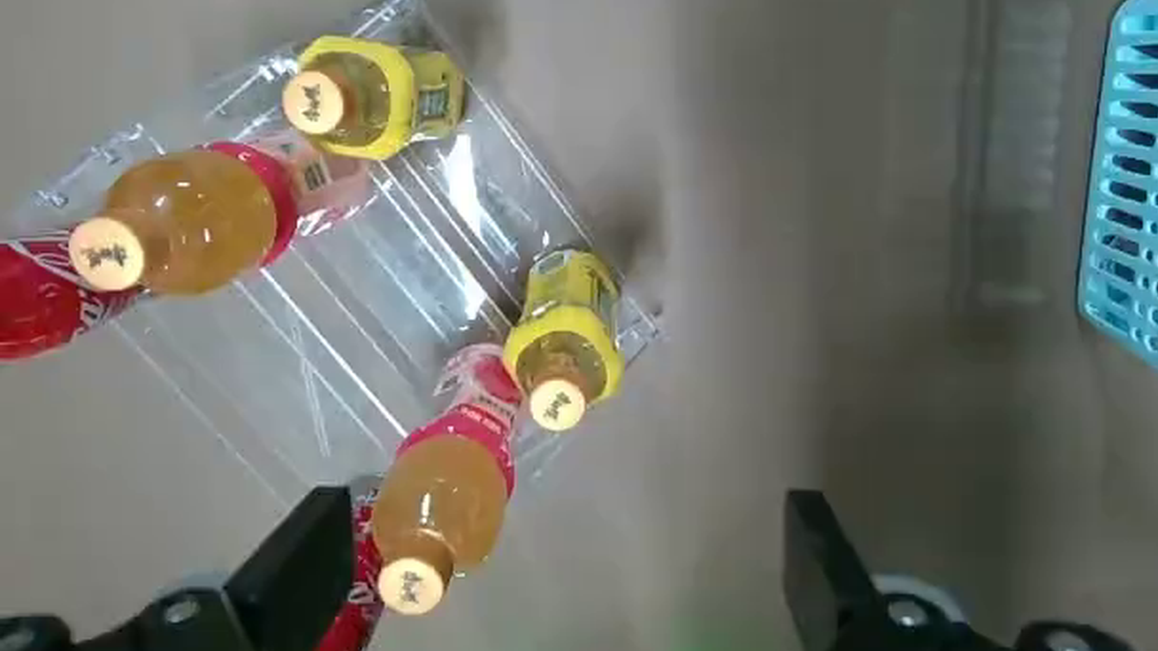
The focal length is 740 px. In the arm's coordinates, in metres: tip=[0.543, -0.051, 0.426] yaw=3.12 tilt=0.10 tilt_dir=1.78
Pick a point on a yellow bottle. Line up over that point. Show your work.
Yellow bottle: pixel (366, 98)
Going straight down, the gripper lands at: (598, 204)
Error right in the image ≈ -0.110 m
Error up in the image ≈ 0.083 m
Image right, in the arm's axes = (cos(yaw), sin(yaw)) = (cos(3.12), sin(3.12)) = (-1.000, 0.022)
Image up, in the arm's axes = (-sin(yaw), cos(yaw)) = (-0.022, -1.000)
Move = error right × image right + error up × image up = -0.110 × (-1.000, 0.022) + 0.083 × (-0.022, -1.000) = (0.108, -0.085) m
Target = tip + move = (0.543, -0.051) + (0.108, -0.085) = (0.651, -0.136) m
Length of the move = √(0.108² + (-0.085)²) = 0.137 m
Already lined up (within 0.02 m)? 0.137 ≥ 0.02, so no
